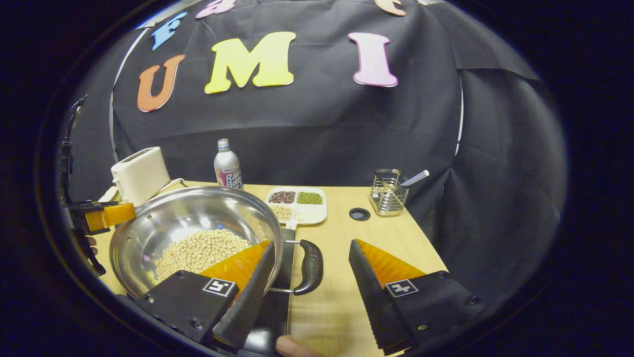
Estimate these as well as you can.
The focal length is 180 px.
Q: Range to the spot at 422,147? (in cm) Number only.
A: 60.3
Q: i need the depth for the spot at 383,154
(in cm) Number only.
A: 63.2
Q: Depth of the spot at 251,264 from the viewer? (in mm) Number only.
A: 95
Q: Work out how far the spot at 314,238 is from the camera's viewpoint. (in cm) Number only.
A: 33.4
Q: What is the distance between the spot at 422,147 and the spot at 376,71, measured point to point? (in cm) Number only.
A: 38.5
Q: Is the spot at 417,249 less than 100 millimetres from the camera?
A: Nope
